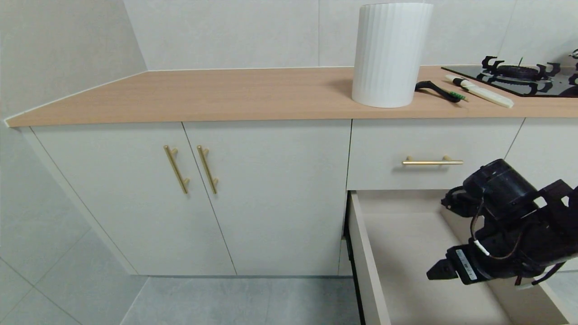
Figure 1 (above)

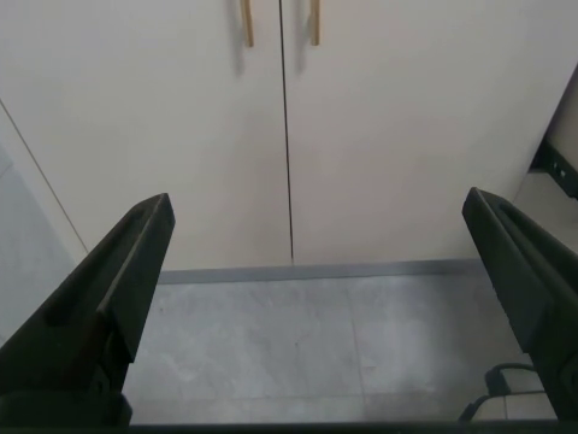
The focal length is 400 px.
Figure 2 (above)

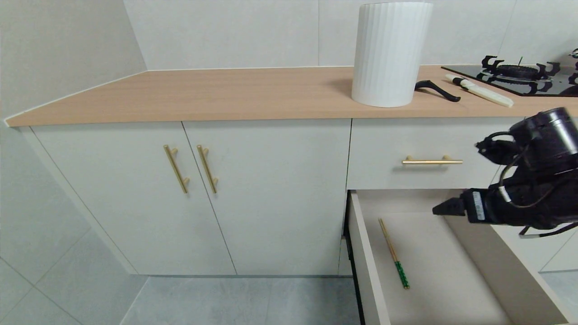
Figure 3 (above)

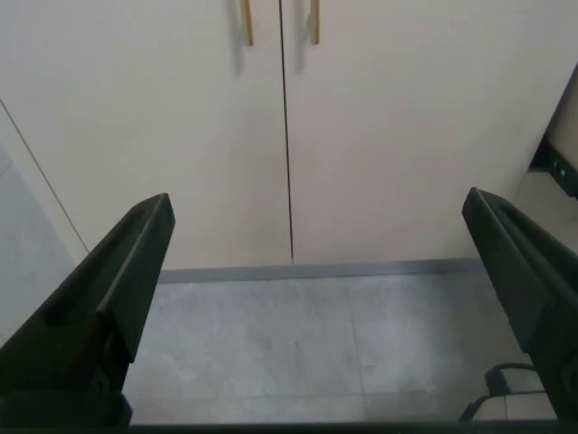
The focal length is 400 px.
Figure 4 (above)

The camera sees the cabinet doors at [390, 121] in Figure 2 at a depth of 59.7 cm.
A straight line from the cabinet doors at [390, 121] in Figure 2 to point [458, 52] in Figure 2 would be 12.8 cm long.
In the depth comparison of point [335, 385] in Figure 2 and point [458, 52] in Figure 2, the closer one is point [458, 52] in Figure 2.
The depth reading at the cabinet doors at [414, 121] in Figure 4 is 59.9 cm.
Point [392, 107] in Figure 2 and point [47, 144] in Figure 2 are 53.8 cm apart.
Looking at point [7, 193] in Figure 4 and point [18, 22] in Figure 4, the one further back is point [7, 193] in Figure 4.
